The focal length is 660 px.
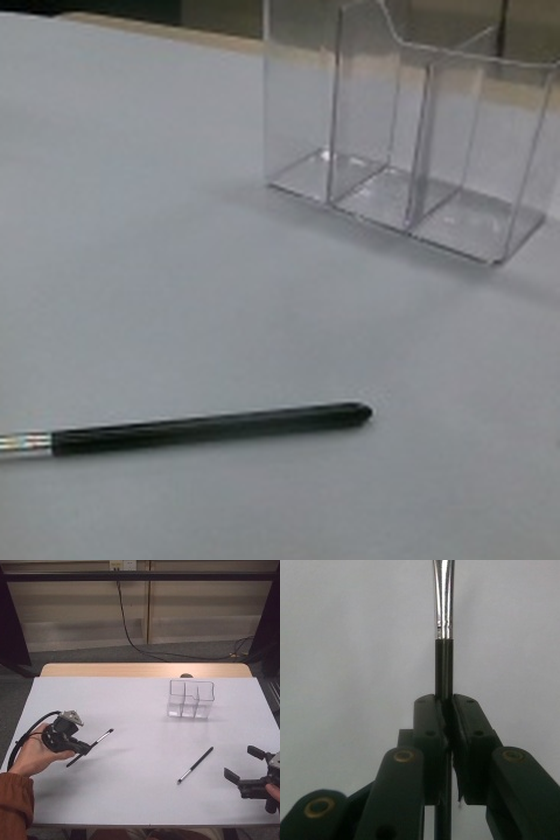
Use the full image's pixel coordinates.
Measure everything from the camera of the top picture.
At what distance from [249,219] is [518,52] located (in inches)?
5.35

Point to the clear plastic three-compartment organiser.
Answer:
[430,107]

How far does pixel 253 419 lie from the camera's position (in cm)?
21.2

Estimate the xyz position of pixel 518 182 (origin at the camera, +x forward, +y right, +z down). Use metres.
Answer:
(0.268, 0.090, -0.037)

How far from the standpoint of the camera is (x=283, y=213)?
32.7 cm

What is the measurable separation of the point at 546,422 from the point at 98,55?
456mm

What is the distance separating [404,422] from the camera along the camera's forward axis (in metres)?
0.220

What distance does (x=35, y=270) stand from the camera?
28.4cm

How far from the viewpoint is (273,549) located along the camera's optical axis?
180 mm

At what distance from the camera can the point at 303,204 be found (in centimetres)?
33.5

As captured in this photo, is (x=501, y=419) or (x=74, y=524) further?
(x=501, y=419)

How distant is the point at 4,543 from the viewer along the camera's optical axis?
176 mm

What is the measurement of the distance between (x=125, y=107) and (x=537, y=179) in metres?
0.273

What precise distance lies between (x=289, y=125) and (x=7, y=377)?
0.177m

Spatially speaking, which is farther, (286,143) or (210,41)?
(210,41)

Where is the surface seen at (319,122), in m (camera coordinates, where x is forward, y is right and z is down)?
(0.309, 0.017, -0.072)

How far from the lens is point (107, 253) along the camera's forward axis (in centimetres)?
29.7

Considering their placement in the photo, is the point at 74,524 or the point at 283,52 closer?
the point at 74,524
